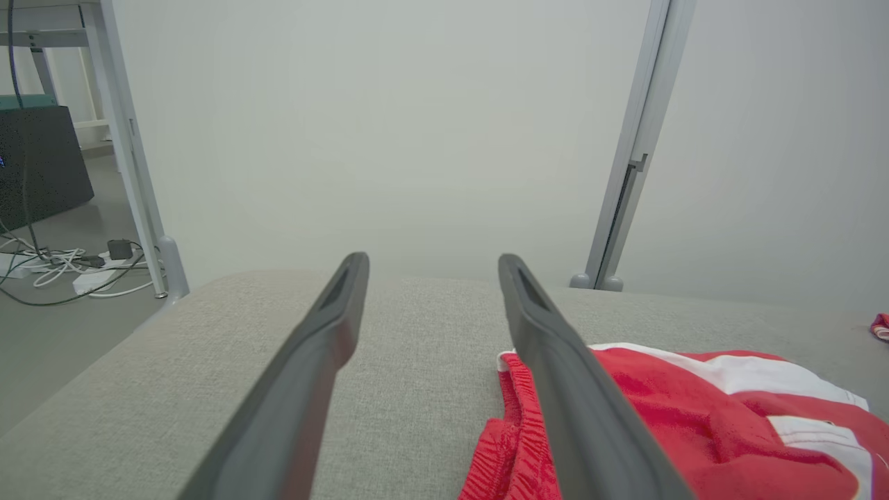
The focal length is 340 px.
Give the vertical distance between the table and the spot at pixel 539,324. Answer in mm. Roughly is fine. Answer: 166 millimetres
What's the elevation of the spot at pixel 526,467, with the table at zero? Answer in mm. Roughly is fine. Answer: 36 millimetres
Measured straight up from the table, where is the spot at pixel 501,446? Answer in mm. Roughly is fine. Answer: 30 millimetres
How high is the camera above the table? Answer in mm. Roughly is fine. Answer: 213 millimetres
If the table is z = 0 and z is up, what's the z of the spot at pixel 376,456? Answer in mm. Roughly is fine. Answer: 0 millimetres
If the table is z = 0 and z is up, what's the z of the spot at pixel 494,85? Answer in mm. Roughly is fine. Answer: 243 millimetres
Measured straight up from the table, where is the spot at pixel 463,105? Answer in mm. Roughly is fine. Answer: 208 millimetres
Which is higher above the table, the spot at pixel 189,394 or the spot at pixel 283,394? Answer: the spot at pixel 283,394
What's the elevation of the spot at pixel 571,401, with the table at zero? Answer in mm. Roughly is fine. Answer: 162 millimetres
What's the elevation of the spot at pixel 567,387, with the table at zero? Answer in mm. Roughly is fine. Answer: 163 millimetres
